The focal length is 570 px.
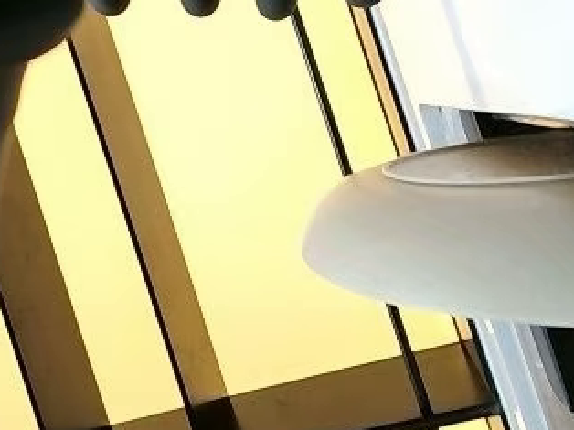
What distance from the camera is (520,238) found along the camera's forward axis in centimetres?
18.8

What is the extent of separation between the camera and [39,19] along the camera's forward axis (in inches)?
2.11

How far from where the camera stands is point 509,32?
23.0 cm

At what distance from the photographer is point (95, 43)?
77.2 cm

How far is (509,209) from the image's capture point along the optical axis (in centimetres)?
20.1

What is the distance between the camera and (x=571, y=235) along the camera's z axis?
18.3 centimetres
